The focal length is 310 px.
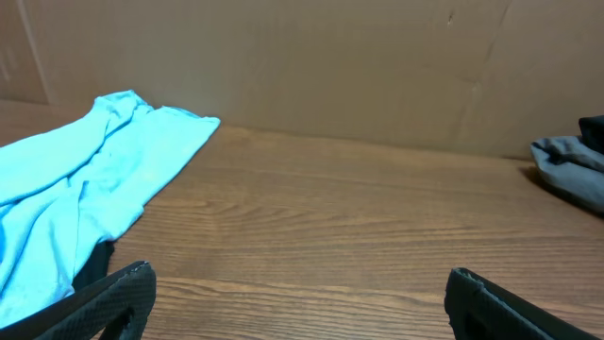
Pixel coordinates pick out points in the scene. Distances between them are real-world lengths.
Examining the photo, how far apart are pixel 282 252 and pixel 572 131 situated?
0.714 meters

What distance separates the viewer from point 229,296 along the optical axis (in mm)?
280

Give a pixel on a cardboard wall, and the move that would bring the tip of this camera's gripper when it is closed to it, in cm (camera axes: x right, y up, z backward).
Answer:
(329, 65), offset (4.9, 22.6, -46.5)

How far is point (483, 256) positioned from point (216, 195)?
13.69 inches

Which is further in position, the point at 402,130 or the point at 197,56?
the point at 402,130

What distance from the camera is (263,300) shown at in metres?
0.280

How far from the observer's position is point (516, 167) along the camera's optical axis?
2.062 ft

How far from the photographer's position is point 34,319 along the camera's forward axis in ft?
0.195

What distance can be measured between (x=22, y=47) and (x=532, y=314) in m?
0.742

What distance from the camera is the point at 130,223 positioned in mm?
336

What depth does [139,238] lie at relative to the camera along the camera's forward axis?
32.3 centimetres

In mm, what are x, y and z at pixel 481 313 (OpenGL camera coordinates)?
(46, -36, -78)

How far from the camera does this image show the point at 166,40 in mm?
524

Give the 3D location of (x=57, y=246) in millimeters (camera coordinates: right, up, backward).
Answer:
(-217, -66, -267)

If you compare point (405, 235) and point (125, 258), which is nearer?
point (125, 258)

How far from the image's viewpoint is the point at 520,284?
34.2 centimetres

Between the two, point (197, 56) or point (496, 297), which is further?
point (197, 56)

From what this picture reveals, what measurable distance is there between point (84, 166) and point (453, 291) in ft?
1.458
